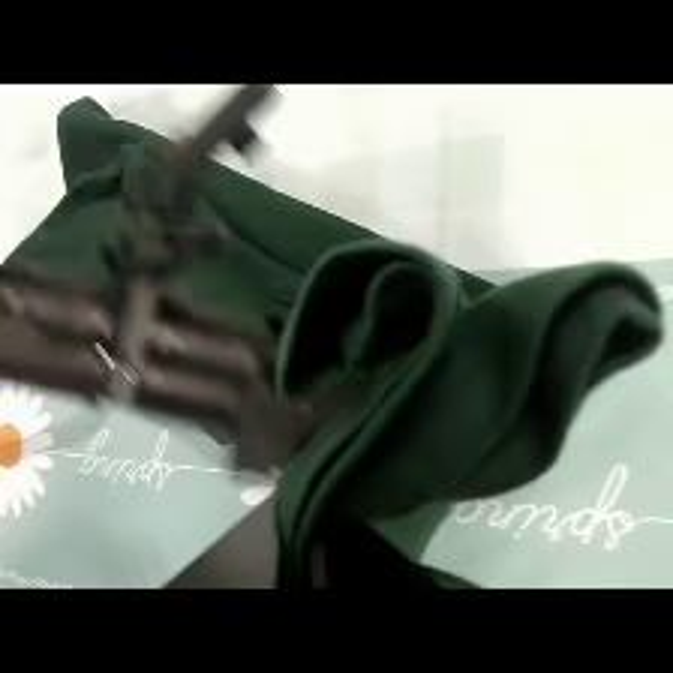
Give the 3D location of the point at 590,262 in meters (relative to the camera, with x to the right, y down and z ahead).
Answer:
(0.162, -0.060, 0.375)

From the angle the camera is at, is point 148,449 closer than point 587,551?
No

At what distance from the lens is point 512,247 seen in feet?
1.309

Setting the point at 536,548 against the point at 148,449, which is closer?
the point at 536,548

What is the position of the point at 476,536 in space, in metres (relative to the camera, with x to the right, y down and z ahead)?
(0.108, 0.095, 0.404)

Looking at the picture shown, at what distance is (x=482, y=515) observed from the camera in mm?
402

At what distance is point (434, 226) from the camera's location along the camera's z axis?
16.66 inches

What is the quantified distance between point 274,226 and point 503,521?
0.226m

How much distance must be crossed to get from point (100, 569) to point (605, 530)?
38.4 cm

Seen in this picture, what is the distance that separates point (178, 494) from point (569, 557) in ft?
0.911

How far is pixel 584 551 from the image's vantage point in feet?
1.223

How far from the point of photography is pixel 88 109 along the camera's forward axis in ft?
1.775

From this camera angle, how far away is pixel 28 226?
24.13 inches

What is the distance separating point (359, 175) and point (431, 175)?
4.9cm

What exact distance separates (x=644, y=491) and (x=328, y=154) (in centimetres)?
28.1

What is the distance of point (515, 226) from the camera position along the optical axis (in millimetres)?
398

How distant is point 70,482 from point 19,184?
0.270 m

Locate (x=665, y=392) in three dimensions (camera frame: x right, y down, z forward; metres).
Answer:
(0.192, 0.009, 0.356)

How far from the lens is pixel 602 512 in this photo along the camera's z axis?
0.368 metres

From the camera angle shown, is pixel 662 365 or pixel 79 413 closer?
pixel 662 365

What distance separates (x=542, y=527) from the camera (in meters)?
0.385
